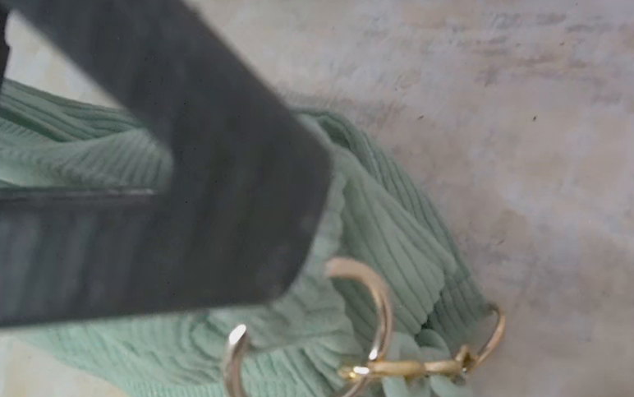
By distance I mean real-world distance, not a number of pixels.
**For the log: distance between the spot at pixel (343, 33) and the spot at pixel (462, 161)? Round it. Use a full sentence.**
The Euclidean distance from the spot at pixel (343, 33) to the spot at pixel (462, 161) measures 9 cm.

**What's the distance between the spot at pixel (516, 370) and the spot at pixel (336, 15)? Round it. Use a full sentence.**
The real-world distance between the spot at pixel (516, 370) and the spot at pixel (336, 15) is approximately 18 cm.

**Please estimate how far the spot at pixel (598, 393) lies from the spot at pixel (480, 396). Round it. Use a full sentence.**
distance from the spot at pixel (598, 393) to the spot at pixel (480, 396) is roughly 4 cm

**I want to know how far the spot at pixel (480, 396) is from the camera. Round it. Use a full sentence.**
From the look of it, the spot at pixel (480, 396) is 17 cm from the camera.

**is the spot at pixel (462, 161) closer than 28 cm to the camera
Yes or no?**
Yes

